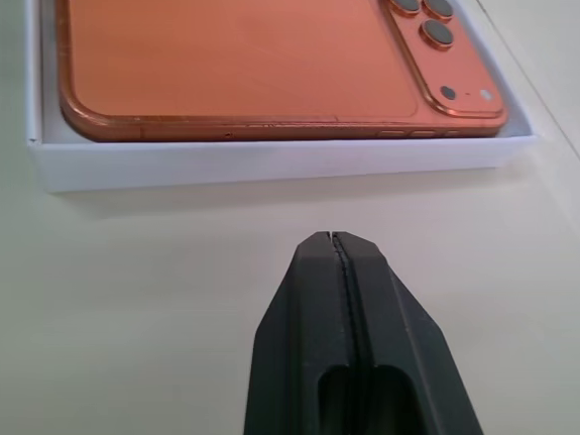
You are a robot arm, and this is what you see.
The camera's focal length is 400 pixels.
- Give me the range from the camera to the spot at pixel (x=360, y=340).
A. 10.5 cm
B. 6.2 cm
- B
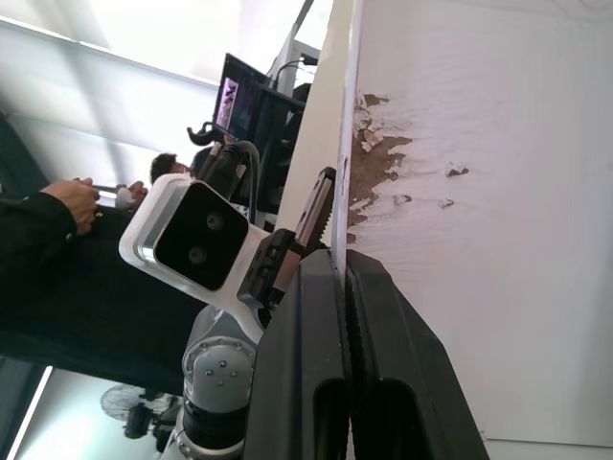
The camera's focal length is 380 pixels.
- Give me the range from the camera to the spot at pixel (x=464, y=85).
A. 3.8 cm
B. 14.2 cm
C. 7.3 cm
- B
